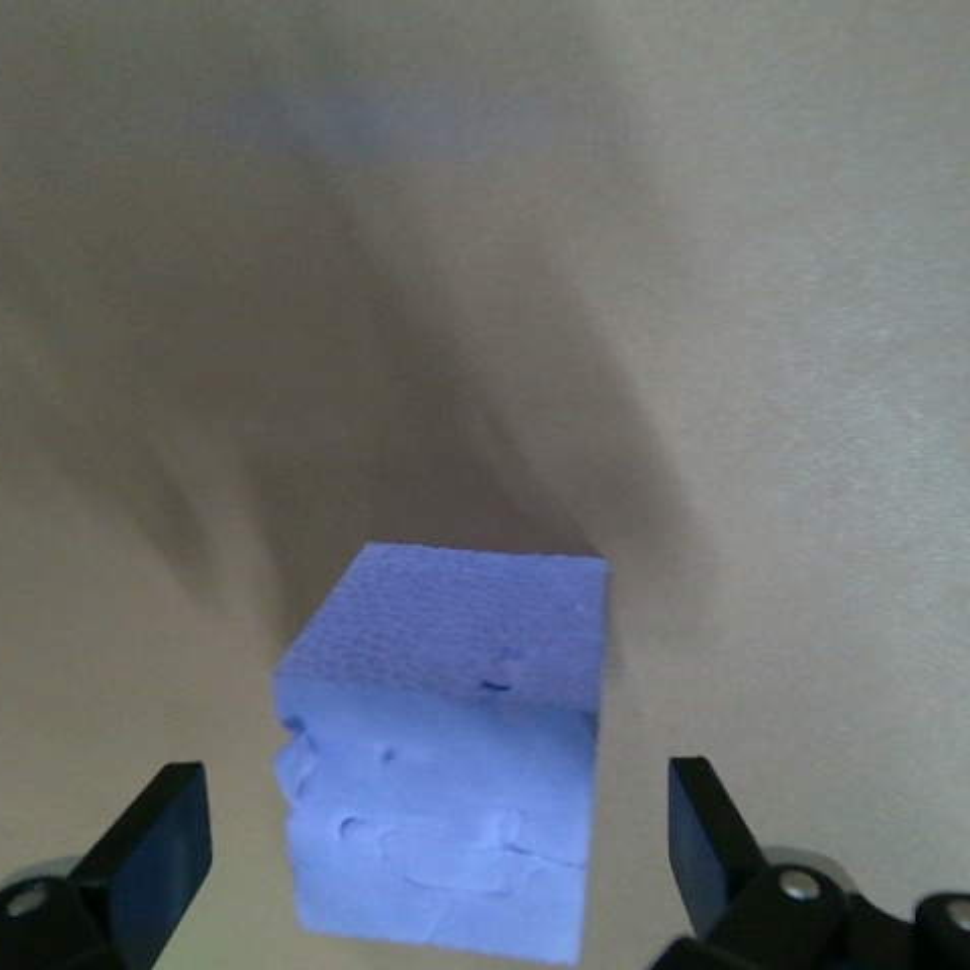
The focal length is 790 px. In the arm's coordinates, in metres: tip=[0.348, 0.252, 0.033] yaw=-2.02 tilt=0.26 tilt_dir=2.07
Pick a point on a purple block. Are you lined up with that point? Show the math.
Purple block: at (447, 758)
Going straight down, the gripper lands at: (440, 772)
Error right in the image: about 0.006 m
Error up in the image: about 0.020 m
Image right, in the arm's axes = (cos(yaw), sin(yaw)) = (cos(-2.02), sin(-2.02)) = (-0.434, -0.901)
Image up, in the arm's axes = (-sin(yaw), cos(yaw)) = (0.901, -0.434)
Move = error right * image right + error up * image up = 0.006 * (-0.434, -0.901) + 0.020 * (0.901, -0.434) = (0.015, -0.014) m
New position = tip + move = (0.348, 0.252) + (0.015, -0.014) = (0.363, 0.238) m
Distance to move = sqrt(0.015^2 + (-0.014)^2) = 0.021 m
Lined up (within 0.02 m)? 0.021 >= 0.02, so no
